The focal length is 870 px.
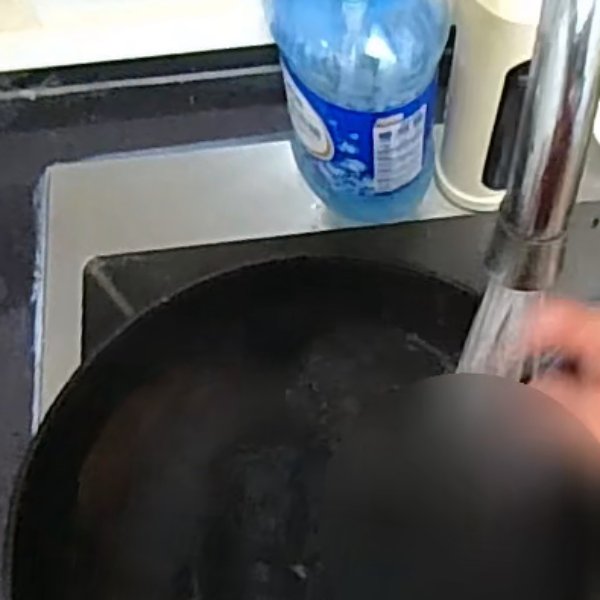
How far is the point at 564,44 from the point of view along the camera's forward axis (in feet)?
0.753

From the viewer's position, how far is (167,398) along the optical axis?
0.566 metres

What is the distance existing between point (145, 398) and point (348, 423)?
135mm

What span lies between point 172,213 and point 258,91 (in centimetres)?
10.9

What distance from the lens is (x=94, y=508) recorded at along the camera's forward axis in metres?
0.531

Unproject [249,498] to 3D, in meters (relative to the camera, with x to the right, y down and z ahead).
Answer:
(-0.031, 0.127, 0.572)

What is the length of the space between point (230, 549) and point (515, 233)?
1.172ft

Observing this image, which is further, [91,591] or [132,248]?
[132,248]

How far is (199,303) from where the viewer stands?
0.575 meters

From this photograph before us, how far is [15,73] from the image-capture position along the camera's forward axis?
24.94 inches

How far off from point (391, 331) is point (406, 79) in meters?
0.212

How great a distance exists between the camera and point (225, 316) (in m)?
0.581

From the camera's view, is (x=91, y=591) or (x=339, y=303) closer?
(x=91, y=591)

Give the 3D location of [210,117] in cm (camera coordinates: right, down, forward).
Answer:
(-6.4, -13.3, 62.7)

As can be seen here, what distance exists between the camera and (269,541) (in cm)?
56.8

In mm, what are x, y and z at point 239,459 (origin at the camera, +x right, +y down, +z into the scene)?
(-38, 102, 576)

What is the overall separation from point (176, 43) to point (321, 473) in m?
0.319

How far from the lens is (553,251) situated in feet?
0.906

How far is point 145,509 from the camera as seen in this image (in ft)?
1.796

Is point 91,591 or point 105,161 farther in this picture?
point 105,161

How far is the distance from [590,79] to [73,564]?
41.0 cm
